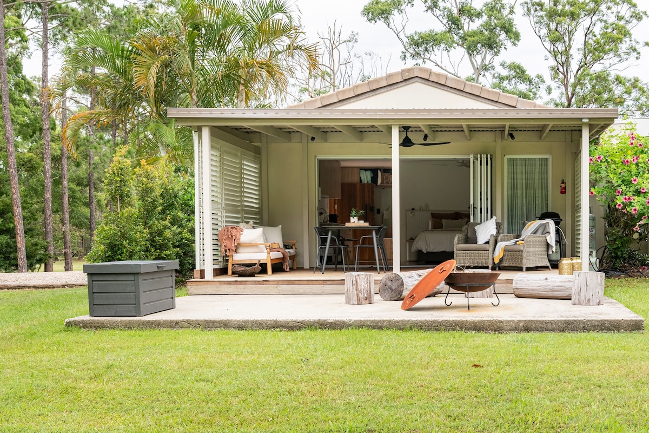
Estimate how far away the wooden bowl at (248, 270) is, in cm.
817.2
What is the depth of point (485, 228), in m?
9.188
